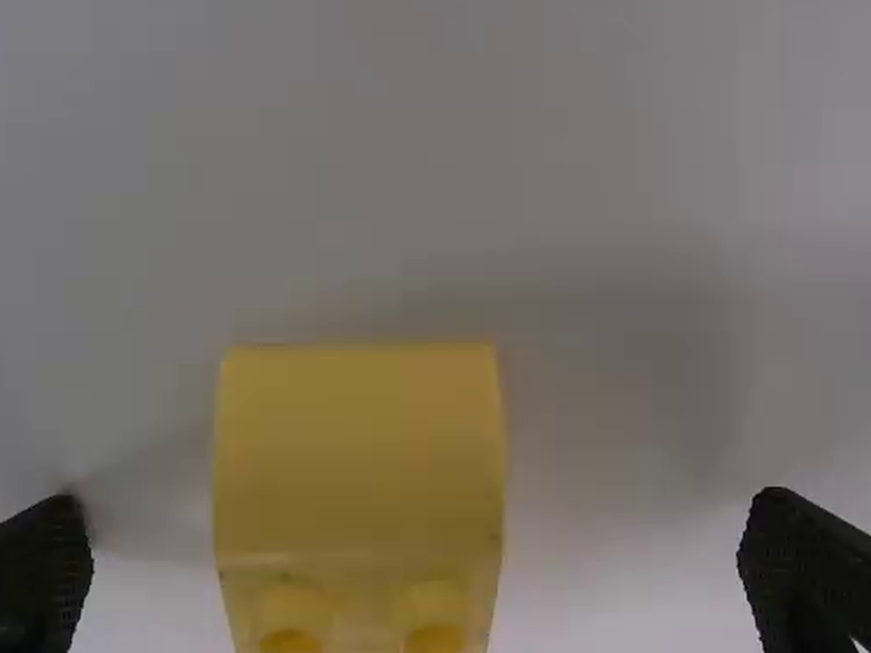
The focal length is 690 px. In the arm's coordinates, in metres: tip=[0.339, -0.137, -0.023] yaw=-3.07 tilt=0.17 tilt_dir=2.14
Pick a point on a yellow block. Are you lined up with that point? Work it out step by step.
Yellow block: pixel (360, 461)
Where the gripper would land: (418, 531)
Offset right in the picture ≈ -0.007 m
Offset up in the picture ≈ 0.022 m
Picture right, in the arm's axes = (cos(yaw), sin(yaw)) = (cos(-3.07), sin(-3.07)) = (-0.997, -0.072)
Picture up, in the arm's axes = (-sin(yaw), cos(yaw)) = (0.072, -0.997)
Move = offset right × picture right + offset up × picture up = -0.007 × (-0.997, -0.072) + 0.022 × (0.072, -0.997) = (0.009, -0.021) m
New position = tip + move = (0.339, -0.137) + (0.009, -0.021) = (0.348, -0.158) m
Length of the move = √(0.009² + (-0.021)²) = 0.023 m
Lined up (within 0.02 m)? 0.023 ≥ 0.02, so no
